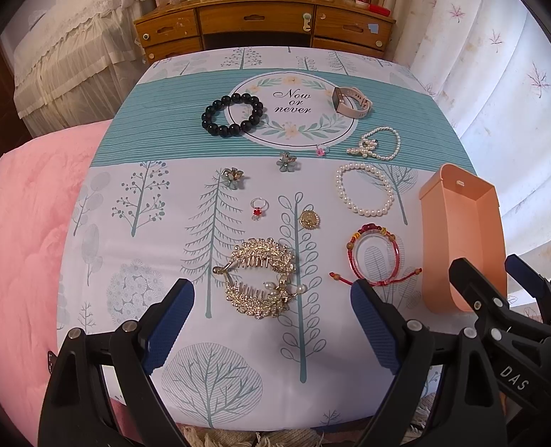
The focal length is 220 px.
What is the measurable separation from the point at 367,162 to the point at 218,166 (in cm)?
17.8

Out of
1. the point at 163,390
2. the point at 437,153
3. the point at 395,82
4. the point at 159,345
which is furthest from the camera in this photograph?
the point at 395,82

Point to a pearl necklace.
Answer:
[377, 143]

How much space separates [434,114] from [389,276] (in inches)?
13.93

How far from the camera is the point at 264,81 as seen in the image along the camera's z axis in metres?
0.310

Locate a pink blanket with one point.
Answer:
(28,225)

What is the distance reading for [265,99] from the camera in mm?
288

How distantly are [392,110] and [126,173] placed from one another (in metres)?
0.416

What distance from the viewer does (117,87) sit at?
30.04 inches

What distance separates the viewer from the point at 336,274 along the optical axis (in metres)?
0.190

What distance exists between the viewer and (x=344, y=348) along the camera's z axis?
0.540 feet

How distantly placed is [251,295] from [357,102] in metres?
0.319

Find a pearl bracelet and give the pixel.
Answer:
(364, 189)

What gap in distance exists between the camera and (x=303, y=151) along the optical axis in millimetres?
247

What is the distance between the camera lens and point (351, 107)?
0.289 metres

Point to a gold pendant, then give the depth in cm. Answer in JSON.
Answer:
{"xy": [309, 219], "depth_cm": 21.2}

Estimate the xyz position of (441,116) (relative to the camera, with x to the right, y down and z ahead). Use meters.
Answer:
(0.337, -0.215, 0.309)

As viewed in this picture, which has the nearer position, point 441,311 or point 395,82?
point 441,311

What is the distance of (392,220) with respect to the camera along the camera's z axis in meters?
0.214

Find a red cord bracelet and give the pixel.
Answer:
(374, 257)

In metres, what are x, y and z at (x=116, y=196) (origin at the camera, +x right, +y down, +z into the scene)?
(-0.199, -0.033, 0.220)

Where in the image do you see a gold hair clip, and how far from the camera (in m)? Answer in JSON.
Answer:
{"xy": [259, 277], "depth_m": 0.190}

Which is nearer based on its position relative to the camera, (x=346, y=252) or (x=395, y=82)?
(x=346, y=252)
